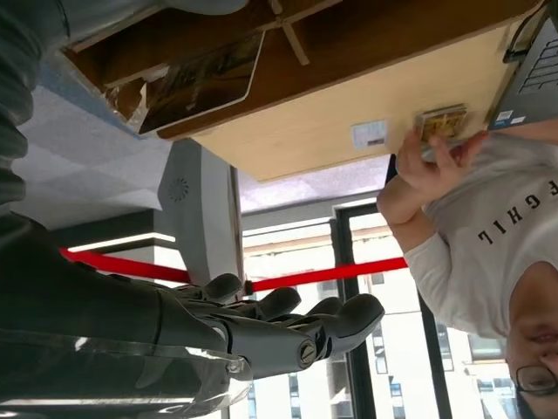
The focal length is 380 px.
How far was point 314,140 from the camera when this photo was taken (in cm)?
55.9

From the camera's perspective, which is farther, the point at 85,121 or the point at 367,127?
the point at 85,121

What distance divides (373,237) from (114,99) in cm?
369.9

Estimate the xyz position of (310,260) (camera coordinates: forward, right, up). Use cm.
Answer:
(399.6, 33.8, -54.5)

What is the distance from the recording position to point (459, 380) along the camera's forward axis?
3163mm

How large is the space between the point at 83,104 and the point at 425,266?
1.604 m

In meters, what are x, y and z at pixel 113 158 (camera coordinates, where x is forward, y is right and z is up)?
(2.253, -0.993, 0.306)

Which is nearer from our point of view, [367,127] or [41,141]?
[367,127]

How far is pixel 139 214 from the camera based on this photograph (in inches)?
128.24

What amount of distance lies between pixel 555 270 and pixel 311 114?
62.6 centimetres

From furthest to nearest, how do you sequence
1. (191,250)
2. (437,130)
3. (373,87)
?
(191,250), (437,130), (373,87)

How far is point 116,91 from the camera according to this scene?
0.202 m

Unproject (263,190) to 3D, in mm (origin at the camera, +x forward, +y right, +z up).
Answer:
(3091, -125, 152)

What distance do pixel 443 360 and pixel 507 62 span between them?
340.4 centimetres

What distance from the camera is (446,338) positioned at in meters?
3.264

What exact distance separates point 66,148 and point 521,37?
2.227 m

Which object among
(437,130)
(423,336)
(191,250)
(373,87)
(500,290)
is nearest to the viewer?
(373,87)

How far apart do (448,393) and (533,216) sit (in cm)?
295.0

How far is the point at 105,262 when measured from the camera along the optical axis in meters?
1.019

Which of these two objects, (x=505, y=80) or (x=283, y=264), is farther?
(x=283, y=264)

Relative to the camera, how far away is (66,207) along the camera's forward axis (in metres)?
2.988

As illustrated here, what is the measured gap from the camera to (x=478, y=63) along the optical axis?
1.341 ft

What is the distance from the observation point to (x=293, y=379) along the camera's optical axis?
3657 millimetres
